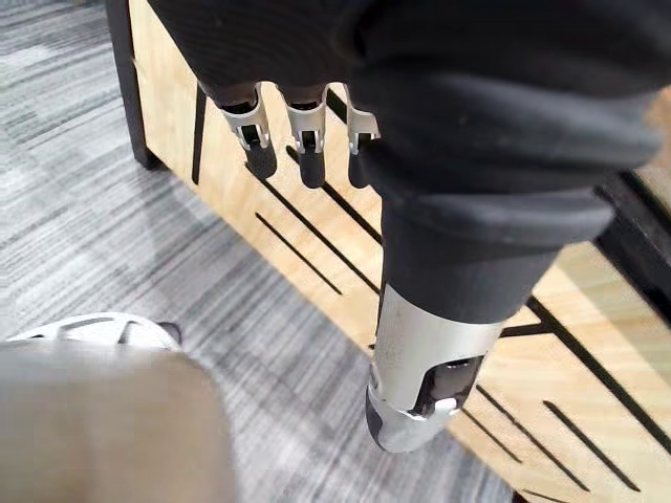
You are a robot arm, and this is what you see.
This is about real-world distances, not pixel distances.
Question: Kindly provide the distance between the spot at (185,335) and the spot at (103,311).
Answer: I get 128 mm.

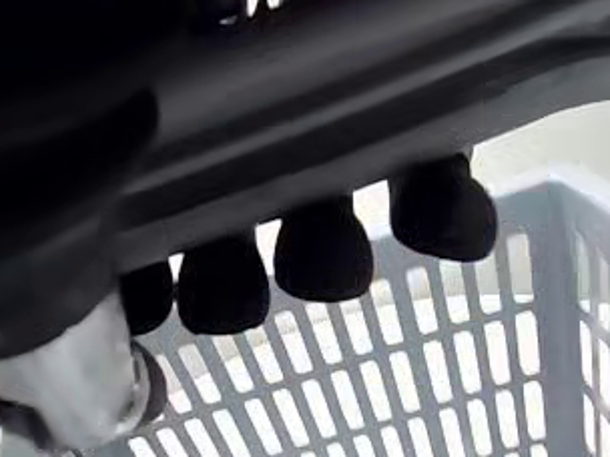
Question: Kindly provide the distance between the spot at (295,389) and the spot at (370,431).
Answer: I get 48 mm.

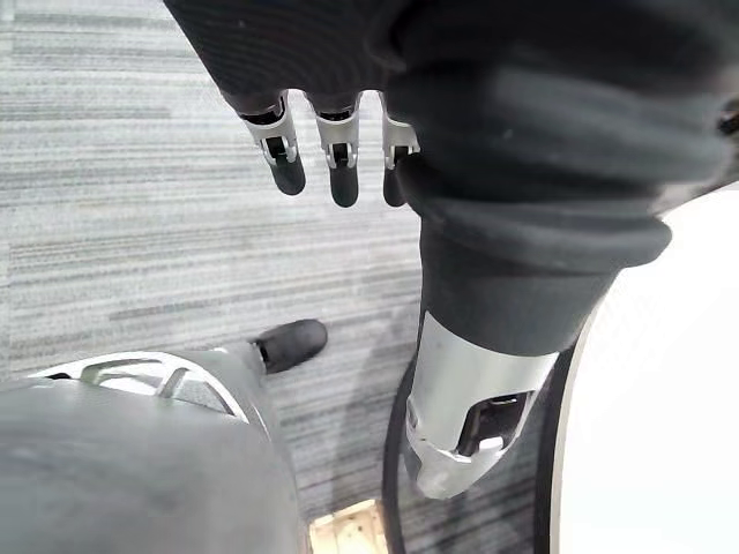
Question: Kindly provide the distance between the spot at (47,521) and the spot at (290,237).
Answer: I get 543 mm.

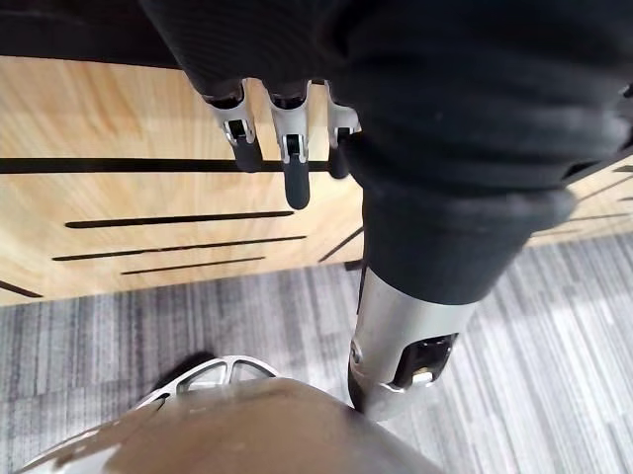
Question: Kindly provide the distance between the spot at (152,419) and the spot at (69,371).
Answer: I get 573 mm.

